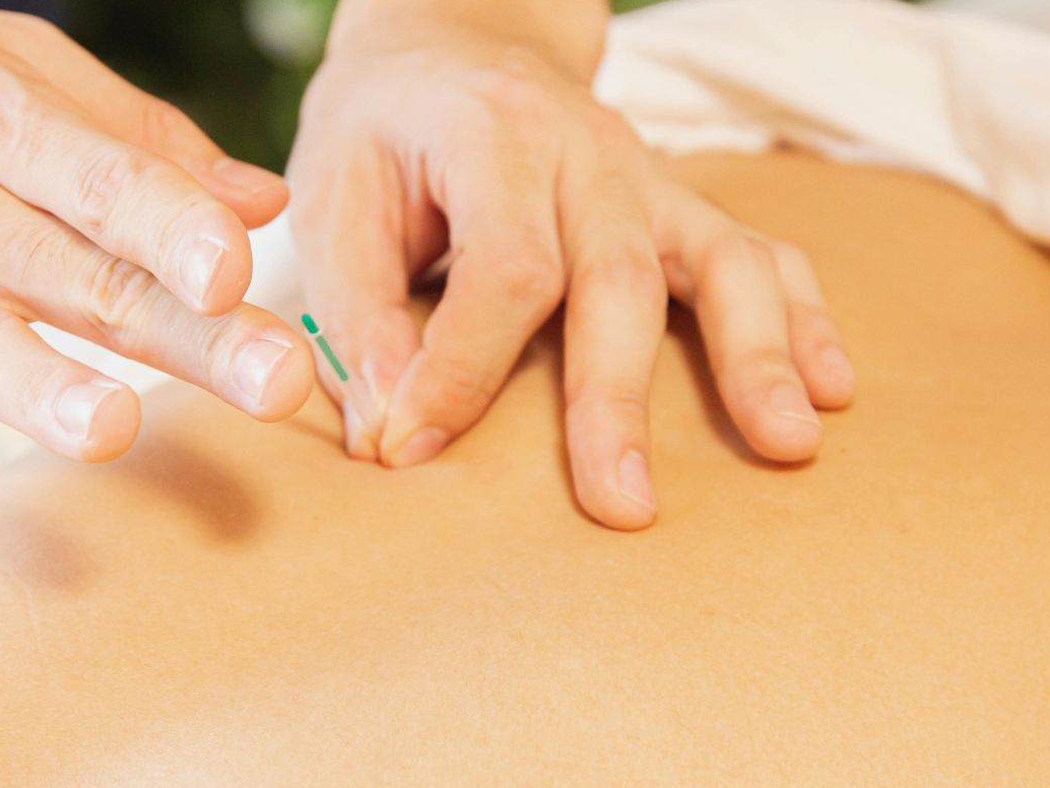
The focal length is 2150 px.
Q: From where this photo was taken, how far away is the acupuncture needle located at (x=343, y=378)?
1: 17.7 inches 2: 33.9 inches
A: 1
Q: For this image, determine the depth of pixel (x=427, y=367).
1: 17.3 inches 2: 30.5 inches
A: 1
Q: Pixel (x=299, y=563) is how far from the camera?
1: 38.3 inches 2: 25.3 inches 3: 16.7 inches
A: 3
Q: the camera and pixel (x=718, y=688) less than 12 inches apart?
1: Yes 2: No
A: 2
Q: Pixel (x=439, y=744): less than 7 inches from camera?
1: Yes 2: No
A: 2
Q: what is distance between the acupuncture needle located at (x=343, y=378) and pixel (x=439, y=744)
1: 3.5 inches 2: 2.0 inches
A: 1
